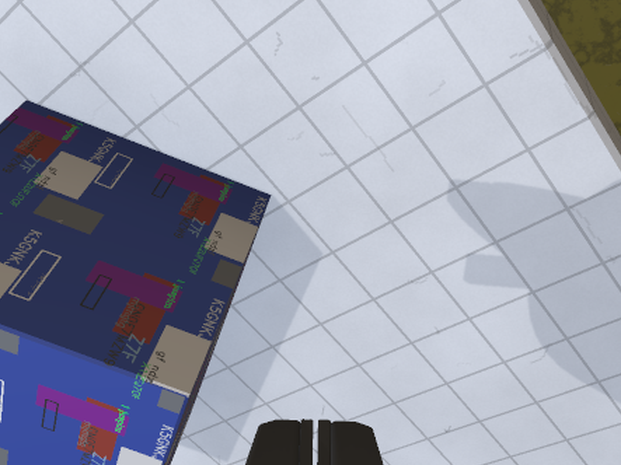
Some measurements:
Is it the spot at (223, 441) or the box located at (44, 345) that's farther from the camera?
the spot at (223, 441)
Roughly how far is the spot at (599, 94) from the box located at (44, 345) in the actual scene?
~112.8 cm
please estimate depth for the spot at (611, 16)
~108.0 cm
Estimate the distance from the camera to the spot at (496, 360).
~26.9 cm
From where this photo was taken, how far away is the spot at (112, 202)?
~21.5 cm
Determine the distance from the spot at (184, 63) to the spot at (45, 278).
~7.9 cm
the spot at (45, 278) vs the spot at (184, 63), which is further away
the spot at (184, 63)
Along the viewing direction, how far away is the spot at (599, 94)?
~114.8 cm
